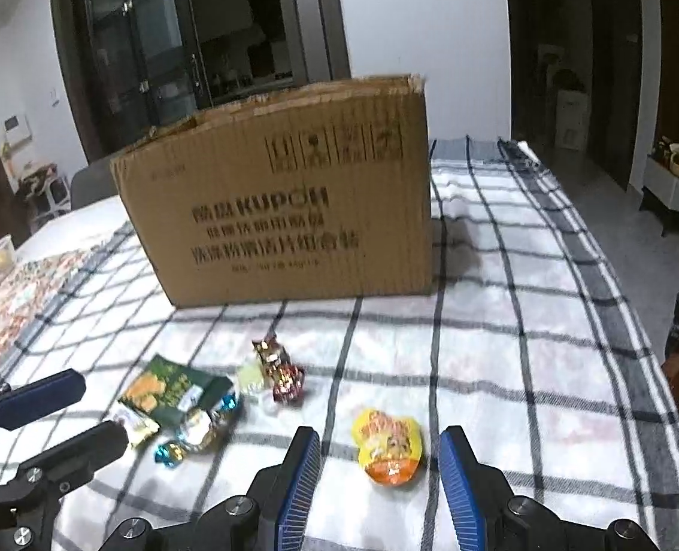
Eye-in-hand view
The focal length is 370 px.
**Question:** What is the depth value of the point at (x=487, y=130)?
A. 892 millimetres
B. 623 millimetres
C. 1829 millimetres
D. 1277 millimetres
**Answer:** D

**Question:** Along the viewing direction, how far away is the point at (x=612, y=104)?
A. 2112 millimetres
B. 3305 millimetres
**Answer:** A

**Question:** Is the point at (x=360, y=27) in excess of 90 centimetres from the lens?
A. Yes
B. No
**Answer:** A

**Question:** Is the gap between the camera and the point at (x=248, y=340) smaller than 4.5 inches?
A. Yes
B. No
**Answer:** B

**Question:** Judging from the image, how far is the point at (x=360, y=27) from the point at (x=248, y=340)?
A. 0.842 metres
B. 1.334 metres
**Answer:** B

